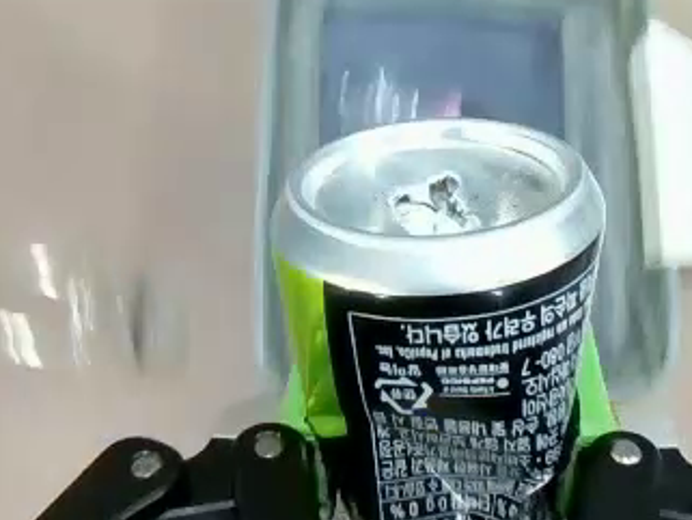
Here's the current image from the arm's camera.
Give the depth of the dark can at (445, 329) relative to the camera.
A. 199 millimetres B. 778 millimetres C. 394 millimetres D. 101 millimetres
D
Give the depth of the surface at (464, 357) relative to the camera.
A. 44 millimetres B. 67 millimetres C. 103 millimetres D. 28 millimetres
C
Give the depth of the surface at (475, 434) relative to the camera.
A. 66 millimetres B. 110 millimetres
B
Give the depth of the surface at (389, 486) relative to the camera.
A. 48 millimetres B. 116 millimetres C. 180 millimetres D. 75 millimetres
B
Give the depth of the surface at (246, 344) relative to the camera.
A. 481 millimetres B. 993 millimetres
A
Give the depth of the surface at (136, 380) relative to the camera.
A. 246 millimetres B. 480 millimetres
B
